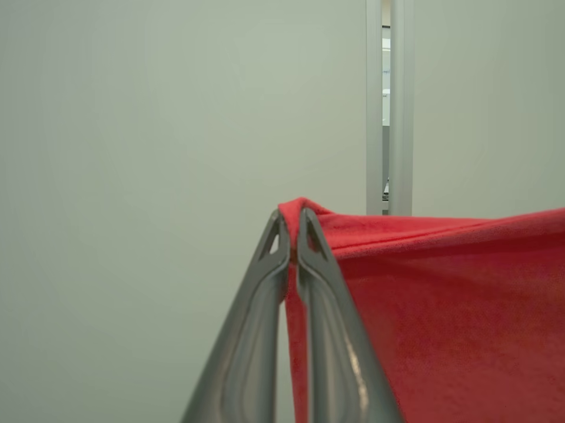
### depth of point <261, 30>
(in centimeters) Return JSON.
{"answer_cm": 44.3}

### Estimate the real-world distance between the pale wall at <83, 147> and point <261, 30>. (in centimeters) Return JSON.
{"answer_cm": 33.6}

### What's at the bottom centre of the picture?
It's the gripper's grey jaws, coming together toward their tips.

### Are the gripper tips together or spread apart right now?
together, pinching the cloth

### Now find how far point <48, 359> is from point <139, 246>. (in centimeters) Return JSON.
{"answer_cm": 25.0}

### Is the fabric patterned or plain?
plain, solid red

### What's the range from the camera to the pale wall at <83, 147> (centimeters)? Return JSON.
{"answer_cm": 43.3}

